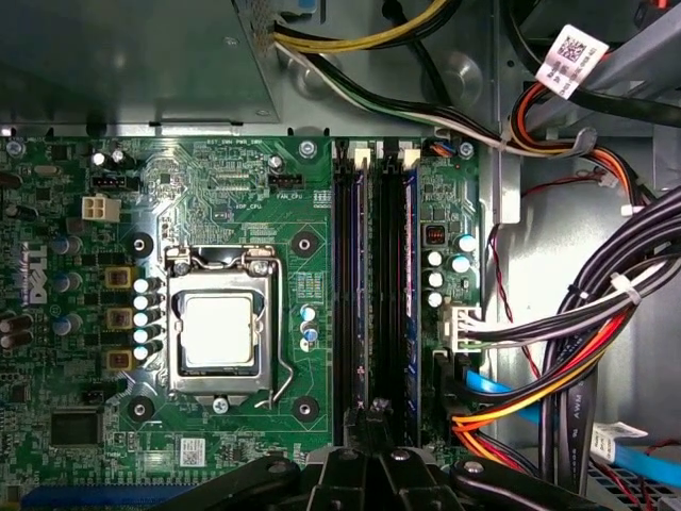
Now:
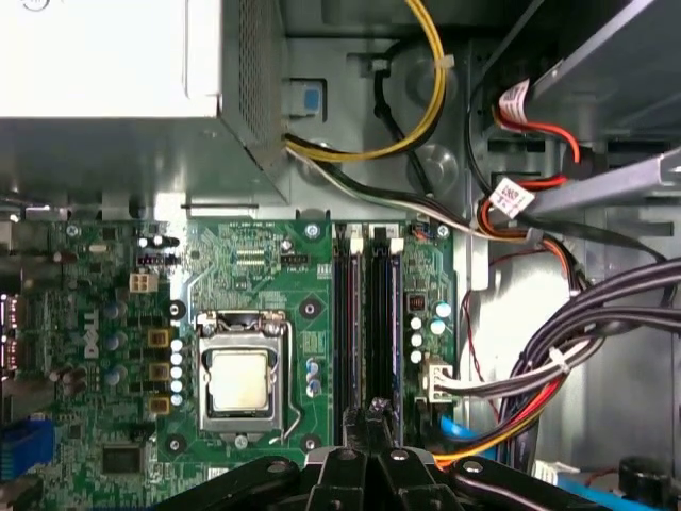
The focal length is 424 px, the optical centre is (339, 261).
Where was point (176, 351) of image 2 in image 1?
[140, 293]
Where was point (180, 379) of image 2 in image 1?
[145, 328]
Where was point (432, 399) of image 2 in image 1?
[456, 349]
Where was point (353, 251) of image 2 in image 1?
[358, 166]
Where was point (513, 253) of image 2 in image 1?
[549, 183]
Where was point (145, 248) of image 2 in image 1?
[102, 167]
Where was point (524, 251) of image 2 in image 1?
[561, 180]
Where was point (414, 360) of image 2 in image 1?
[432, 303]
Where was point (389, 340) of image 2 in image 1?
[402, 279]
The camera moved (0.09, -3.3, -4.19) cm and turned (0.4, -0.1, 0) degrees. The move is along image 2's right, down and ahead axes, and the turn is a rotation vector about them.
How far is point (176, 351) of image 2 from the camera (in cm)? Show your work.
In image 1: (140, 293)
Lens distortion: small
With the camera's turn undone = (140, 293) rotated by (-0.4, 0.1, 0) degrees = (141, 296)
Disparity in y = 296 - 351 = -55 px
Pixels from centre = 296 - 261 = 35 px
Depth = (focal length × move down - pixels from centre × move ahead) / disparity = (424 × (-3.3) - 35 × (-4.19)) / (-55) = (-1399.2 - (-146.65)) / (-55) = -1252.55 / (-55) = 22.8 cm
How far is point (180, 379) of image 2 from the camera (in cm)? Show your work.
In image 1: (145, 328)
Lens distortion: small
With the camera's turn undone = (145, 328) rotated by (-0.4, 0.1, 0) degrees = (146, 331)
Disparity in y = 331 - 379 = -48 px
Pixels from centre = 331 - 261 = 70 px
Depth = (focal length × move down - pixels from centre × move ahead) / disparity = (424 × (-3.3) - 70 × (-4.19)) / (-48) = (-1399.2 - (-293.3)) / (-48) = -1105.9 / (-48) = 23.0 cm
